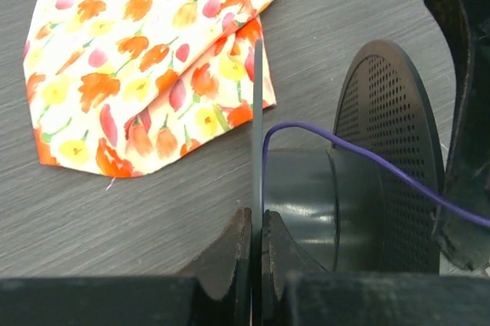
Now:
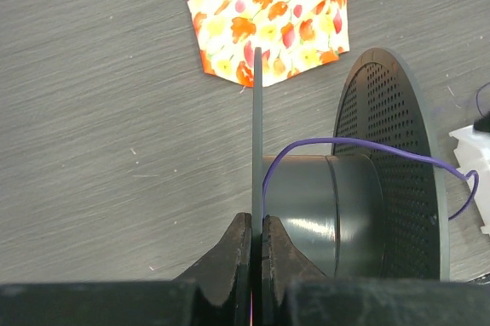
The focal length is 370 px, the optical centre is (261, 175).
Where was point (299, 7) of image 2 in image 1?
[185, 47]
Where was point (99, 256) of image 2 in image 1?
out of view
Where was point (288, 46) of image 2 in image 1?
[177, 107]
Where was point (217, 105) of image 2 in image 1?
[67, 215]
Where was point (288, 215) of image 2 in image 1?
moved
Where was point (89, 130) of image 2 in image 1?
out of view
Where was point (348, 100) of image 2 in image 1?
moved
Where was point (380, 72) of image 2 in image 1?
moved
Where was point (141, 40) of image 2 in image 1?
out of view
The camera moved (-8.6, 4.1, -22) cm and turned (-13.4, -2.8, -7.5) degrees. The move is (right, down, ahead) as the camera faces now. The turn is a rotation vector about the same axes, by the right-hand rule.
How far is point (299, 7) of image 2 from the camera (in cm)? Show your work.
Match in image 1: (185, 47)
Lens distortion: small
Without the rotation = (185, 47) rotated by (13.4, 2.8, 7.5) degrees = (221, -68)
Parallax in x = 221 - 299 = -78 px
Pixels from centre = 221 - 261 = -40 px
Depth = (focal length · move right - pixels from centre · move ahead) / parallax = (370 · (-8.6) - (-40) · (-22)) / (-78) = (-3182 - 880) / (-78) = -4062 / (-78) = 52.1 cm
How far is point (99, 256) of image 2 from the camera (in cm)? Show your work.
Match in image 1: out of view, so can't triangulate
Depth ≈ 50.4 cm
